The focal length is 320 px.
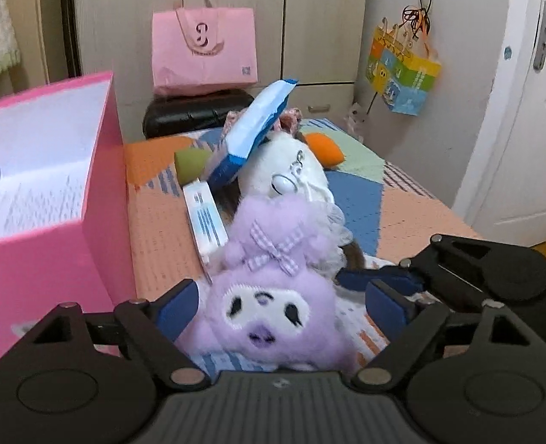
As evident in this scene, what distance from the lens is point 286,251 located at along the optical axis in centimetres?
17.1

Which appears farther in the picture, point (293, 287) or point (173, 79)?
point (173, 79)

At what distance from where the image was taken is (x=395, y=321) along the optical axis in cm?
10.8

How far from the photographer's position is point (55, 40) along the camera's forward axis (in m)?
0.82

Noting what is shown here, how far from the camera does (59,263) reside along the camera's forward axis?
4.37 inches

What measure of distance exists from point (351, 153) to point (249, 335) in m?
0.30

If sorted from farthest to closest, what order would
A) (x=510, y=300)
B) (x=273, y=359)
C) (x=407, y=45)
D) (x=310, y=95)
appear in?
(x=310, y=95), (x=407, y=45), (x=273, y=359), (x=510, y=300)

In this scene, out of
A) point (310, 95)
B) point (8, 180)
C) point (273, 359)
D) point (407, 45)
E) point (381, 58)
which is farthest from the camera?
point (310, 95)

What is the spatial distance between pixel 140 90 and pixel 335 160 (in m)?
0.85

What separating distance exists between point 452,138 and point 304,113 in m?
0.61

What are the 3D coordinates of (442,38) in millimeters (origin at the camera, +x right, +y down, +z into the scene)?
(500, -536, 729)

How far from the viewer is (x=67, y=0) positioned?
50.9 cm

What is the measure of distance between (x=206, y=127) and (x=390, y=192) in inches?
26.42

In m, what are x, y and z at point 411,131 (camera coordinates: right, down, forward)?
(0.470, -0.302, 0.979)

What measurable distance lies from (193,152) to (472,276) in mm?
268

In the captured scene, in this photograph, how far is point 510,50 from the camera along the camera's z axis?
1.823ft

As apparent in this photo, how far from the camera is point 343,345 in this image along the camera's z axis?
0.558 ft

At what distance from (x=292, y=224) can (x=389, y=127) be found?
1.07m

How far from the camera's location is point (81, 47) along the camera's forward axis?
751 millimetres

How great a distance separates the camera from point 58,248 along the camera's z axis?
0.11 m

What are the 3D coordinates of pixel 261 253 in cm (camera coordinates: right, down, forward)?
(-0.6, 1.7, 17.5)

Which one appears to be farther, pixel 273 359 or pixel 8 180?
pixel 8 180

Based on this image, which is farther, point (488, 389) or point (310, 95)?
point (310, 95)
